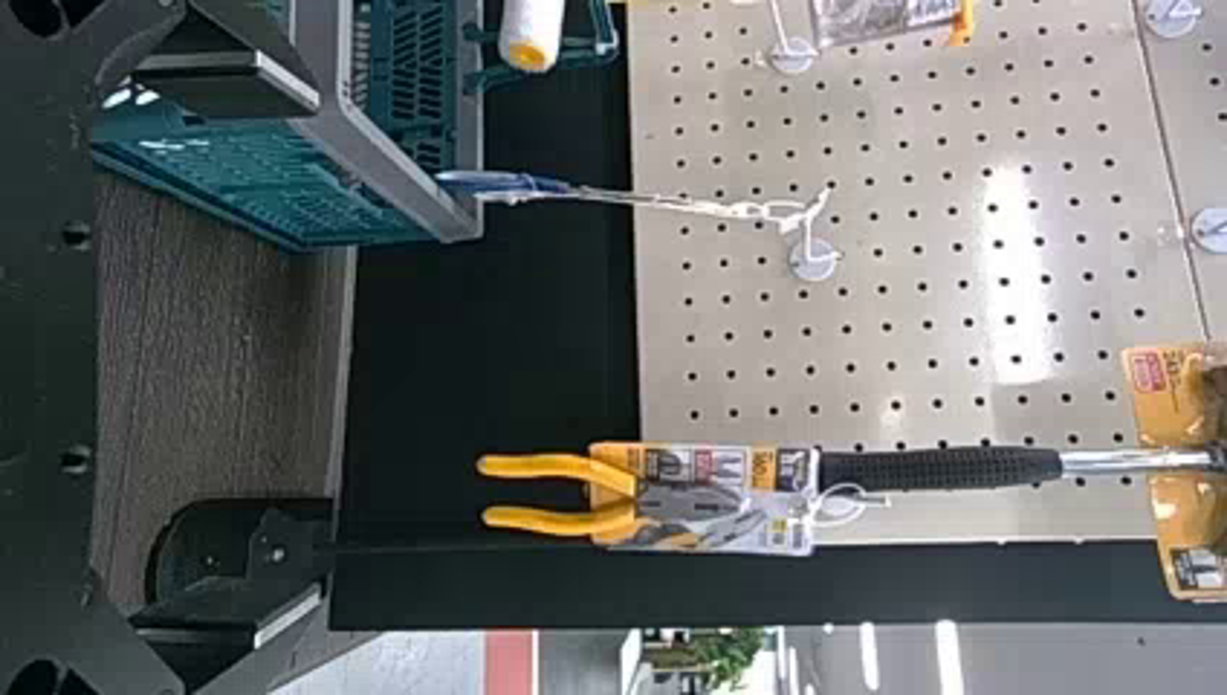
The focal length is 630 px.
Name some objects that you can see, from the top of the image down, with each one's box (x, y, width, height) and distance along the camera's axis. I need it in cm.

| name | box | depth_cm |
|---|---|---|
| white pegboard | [631, 0, 573, 542] | 46.8 |
| teal plastic basket | [93, 0, 367, 252] | 38.1 |
| white pegboard hook | [767, 0, 52, 75] | 51.1 |
| white pegboard hook | [778, 188, 64, 93] | 47.5 |

